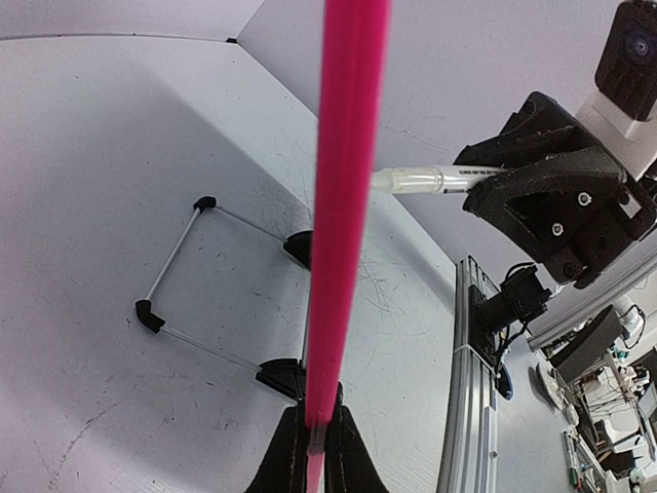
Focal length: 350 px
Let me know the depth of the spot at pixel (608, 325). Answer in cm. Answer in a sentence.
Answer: The spot at pixel (608, 325) has a depth from the camera of 95.4 centimetres.
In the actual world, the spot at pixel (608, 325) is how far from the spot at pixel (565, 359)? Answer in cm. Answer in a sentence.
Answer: Measured point to point, the spot at pixel (608, 325) and the spot at pixel (565, 359) are 21.6 centimetres apart.
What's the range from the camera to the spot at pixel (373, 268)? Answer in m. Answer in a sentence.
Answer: Seen from the camera, the spot at pixel (373, 268) lies at a depth of 0.486 metres.
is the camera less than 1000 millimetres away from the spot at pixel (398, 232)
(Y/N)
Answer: Y
